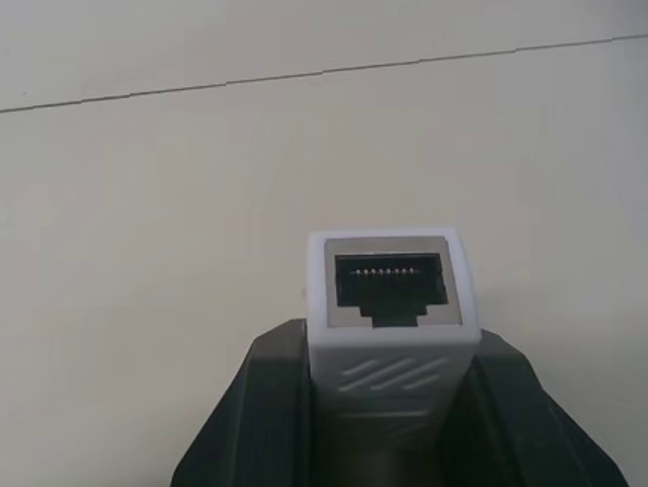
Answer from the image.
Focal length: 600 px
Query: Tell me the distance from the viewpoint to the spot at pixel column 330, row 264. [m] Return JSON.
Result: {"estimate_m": 0.075}
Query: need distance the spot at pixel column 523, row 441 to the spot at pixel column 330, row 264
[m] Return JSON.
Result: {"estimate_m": 0.031}
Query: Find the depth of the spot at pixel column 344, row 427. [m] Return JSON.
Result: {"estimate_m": 0.082}
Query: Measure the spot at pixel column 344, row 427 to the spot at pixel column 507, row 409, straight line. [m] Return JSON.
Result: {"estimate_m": 0.025}
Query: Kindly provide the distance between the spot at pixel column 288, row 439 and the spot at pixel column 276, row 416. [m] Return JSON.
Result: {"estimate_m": 0.004}
